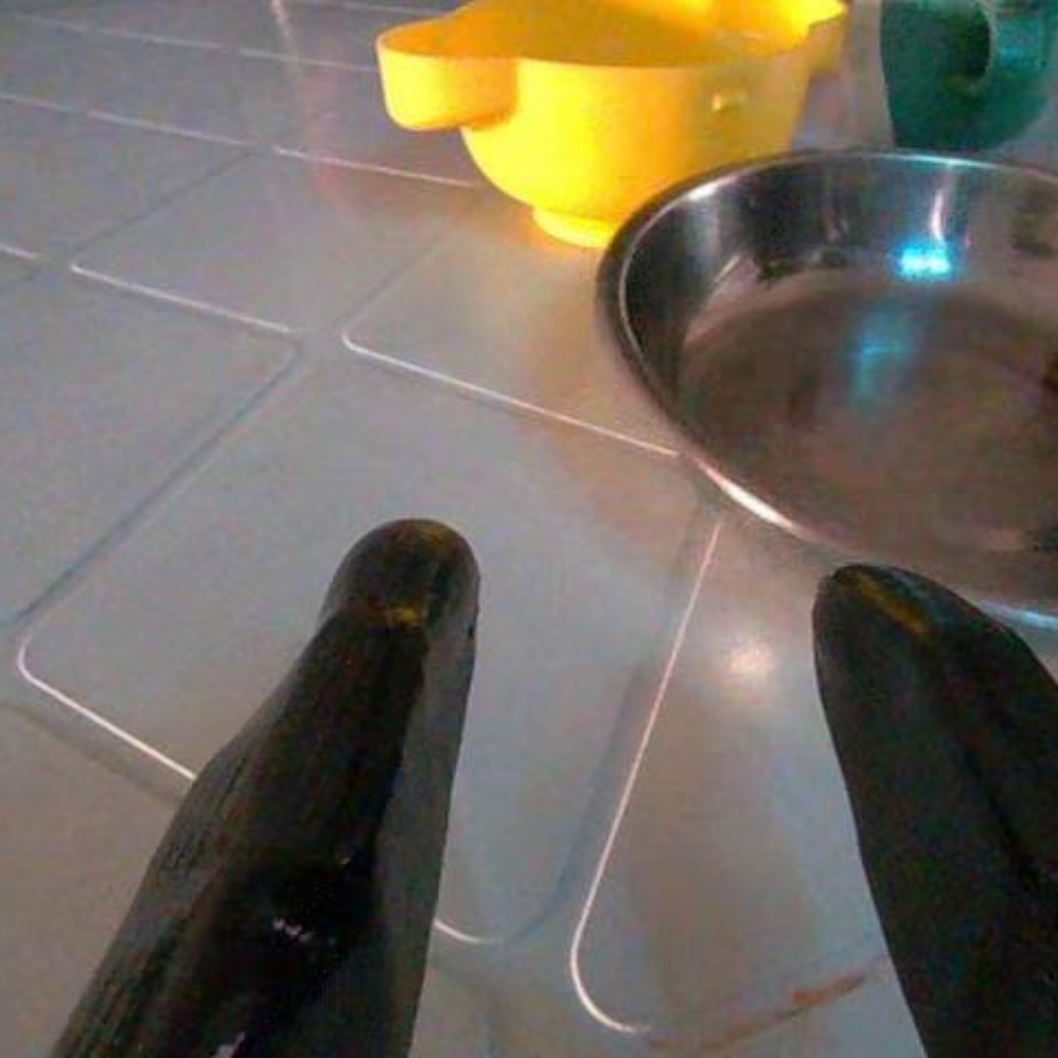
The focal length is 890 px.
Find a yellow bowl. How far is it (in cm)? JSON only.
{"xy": [587, 104], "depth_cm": 21.4}
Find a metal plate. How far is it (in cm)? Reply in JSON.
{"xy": [851, 320], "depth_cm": 22.0}
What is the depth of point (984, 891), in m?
0.064
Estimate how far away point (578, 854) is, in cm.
12.1
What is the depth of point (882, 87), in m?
0.309
